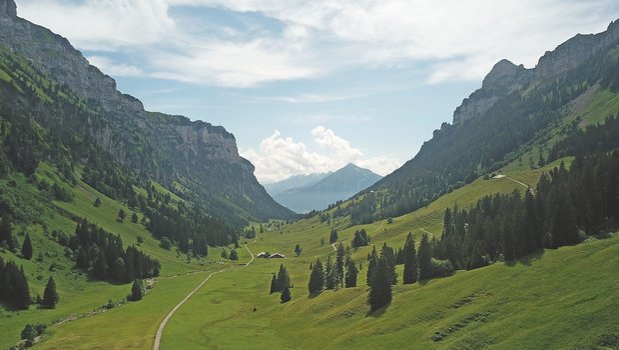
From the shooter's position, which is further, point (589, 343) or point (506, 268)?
point (506, 268)

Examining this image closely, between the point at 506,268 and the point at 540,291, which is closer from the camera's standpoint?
the point at 540,291

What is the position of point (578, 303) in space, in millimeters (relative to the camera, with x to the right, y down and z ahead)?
(32250, 15377, 56719)

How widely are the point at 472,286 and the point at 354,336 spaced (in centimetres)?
2100

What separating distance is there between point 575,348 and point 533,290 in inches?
676

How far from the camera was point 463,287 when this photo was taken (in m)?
78.9

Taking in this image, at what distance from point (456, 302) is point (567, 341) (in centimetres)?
2439

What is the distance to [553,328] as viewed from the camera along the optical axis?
177ft

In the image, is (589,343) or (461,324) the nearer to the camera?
(589,343)

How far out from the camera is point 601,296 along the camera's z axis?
55.5 metres

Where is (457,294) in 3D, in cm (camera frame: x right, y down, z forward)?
(2420, 1948, 7725)

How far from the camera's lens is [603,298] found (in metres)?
54.9

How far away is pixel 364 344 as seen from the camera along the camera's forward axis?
241ft

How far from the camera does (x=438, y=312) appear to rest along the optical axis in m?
74.2

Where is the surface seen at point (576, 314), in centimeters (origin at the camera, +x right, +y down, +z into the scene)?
(3072, 1602, 5444)

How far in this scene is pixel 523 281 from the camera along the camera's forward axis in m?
69.8

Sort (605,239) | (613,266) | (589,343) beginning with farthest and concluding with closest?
(605,239), (613,266), (589,343)

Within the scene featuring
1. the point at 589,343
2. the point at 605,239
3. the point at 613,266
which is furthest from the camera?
the point at 605,239

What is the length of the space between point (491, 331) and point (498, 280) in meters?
16.1

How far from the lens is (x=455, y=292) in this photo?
259ft

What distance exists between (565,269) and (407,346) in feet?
82.1

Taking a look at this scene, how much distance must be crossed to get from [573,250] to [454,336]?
24.5 meters

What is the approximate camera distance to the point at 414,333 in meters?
70.8
